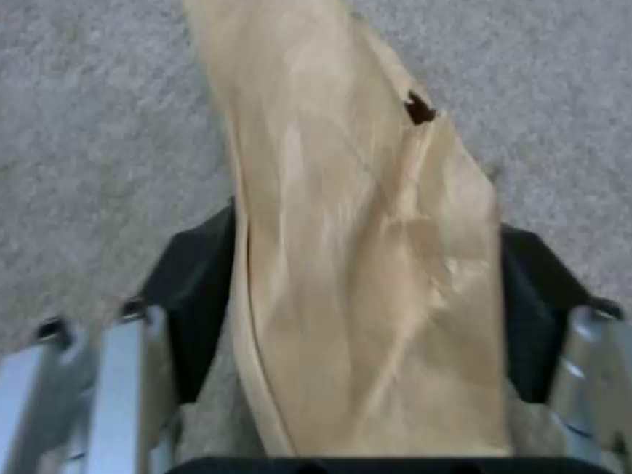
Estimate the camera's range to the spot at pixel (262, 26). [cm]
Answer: 13.1 cm.
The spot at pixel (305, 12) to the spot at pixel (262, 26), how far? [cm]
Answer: 1.7 cm.
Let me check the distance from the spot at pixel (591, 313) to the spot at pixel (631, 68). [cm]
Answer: 19.8 cm.
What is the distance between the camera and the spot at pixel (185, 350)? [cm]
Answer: 8.6 cm.
